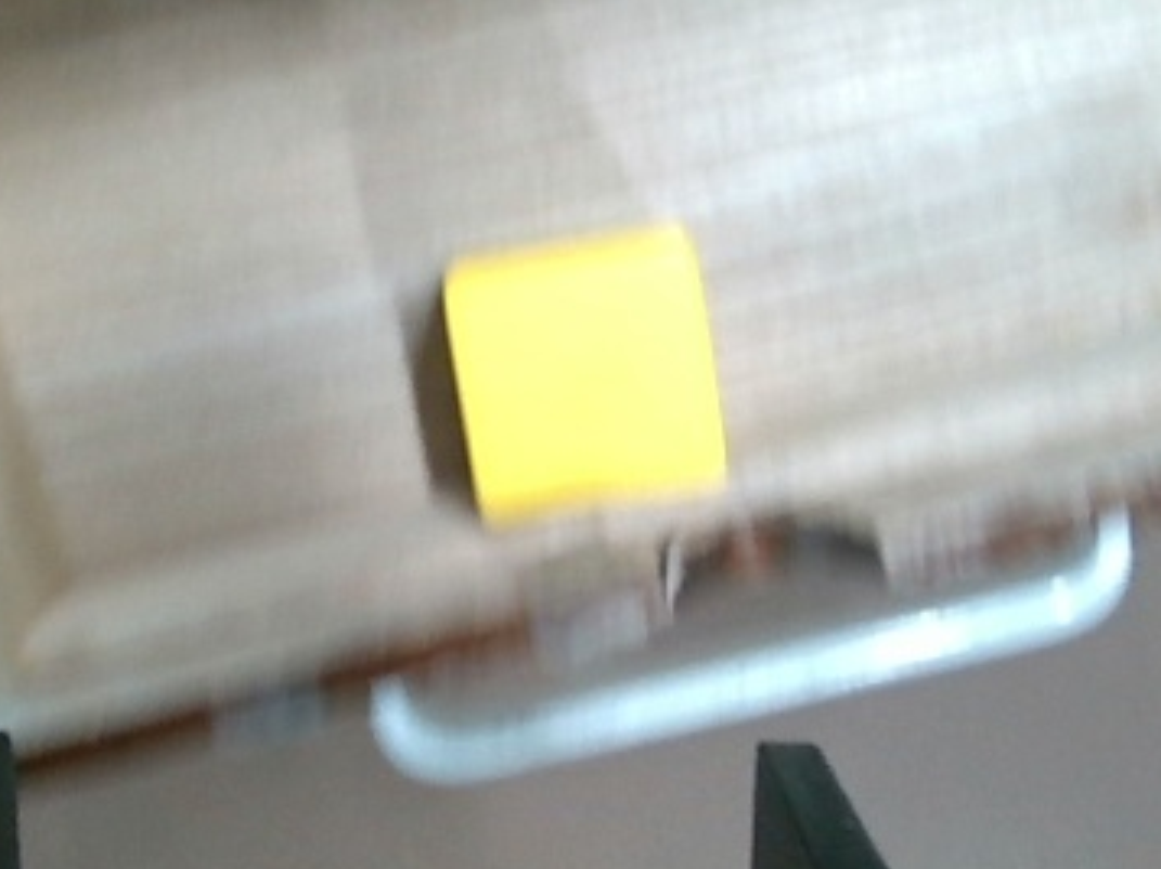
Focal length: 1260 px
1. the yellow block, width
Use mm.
around 51 millimeters
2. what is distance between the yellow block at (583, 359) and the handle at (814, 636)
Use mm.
around 84 millimeters
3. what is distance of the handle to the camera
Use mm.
around 274 millimeters
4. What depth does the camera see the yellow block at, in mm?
around 251 millimeters
